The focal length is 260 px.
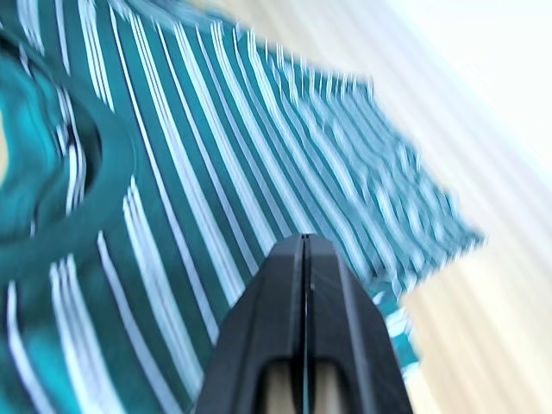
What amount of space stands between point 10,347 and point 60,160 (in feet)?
0.316

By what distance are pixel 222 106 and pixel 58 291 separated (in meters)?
0.181

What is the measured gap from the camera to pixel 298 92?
302 millimetres

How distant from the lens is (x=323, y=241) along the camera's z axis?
0.083 meters

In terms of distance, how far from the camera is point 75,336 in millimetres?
120

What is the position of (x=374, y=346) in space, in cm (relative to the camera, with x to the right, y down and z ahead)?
(2.1, 2.8, 5.9)

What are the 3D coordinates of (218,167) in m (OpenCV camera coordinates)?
(-0.047, -0.040, 0.194)

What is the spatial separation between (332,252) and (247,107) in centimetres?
21.3

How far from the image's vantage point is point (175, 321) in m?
0.138

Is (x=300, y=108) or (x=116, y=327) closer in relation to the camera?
(x=116, y=327)

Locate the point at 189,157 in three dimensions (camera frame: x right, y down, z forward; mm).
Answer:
(-66, -45, 185)

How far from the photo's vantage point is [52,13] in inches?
7.55

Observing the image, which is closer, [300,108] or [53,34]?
[53,34]

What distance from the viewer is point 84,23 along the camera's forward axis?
202mm

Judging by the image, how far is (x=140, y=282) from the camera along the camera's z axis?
0.139m

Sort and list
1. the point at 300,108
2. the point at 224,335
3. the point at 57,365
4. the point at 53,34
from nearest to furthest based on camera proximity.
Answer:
the point at 224,335 → the point at 57,365 → the point at 53,34 → the point at 300,108

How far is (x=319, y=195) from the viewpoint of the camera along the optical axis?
0.766ft

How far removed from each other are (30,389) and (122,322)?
0.040 metres

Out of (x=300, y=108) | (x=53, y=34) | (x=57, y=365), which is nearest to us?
(x=57, y=365)

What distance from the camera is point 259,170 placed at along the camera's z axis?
21.3 centimetres

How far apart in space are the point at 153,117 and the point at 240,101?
0.088 metres

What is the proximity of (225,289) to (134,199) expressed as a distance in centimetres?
7.6
